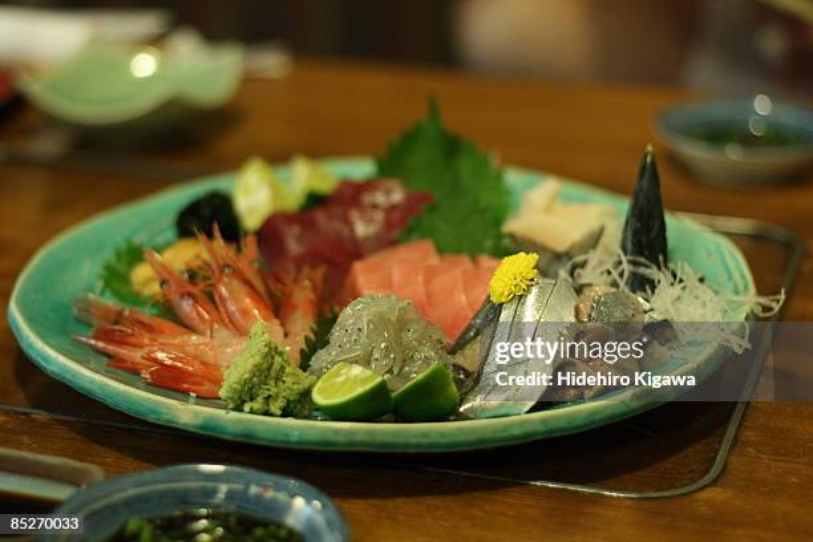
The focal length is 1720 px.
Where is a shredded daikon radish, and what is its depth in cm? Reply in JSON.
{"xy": [678, 296], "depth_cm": 72.2}
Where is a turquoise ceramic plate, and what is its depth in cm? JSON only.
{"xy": [173, 409], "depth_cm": 65.2}
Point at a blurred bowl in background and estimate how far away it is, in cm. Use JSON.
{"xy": [137, 84], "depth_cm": 108.1}
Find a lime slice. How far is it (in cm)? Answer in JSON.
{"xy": [352, 393], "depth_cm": 64.3}
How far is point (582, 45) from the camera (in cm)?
135.4
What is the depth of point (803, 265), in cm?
84.5
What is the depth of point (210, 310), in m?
0.735
